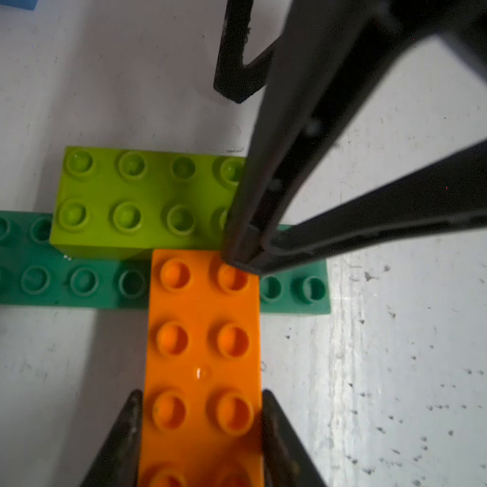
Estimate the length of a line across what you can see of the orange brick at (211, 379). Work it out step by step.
True span: about 3.0 cm
Opposite edges: (145, 379), (260, 379)
Span in the image = 260 - 145 = 115 px
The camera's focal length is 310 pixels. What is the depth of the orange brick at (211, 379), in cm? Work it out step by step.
Distance = focal length * true span / span in the image = 310 * 3.0 / 115 = 8.1 cm
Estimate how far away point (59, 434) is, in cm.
11.3
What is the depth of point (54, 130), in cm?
14.6
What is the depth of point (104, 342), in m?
0.12
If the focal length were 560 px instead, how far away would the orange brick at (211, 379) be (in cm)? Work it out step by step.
Distance = focal length * true span / span in the image = 560 * 3.0 / 115 = 14.6 cm
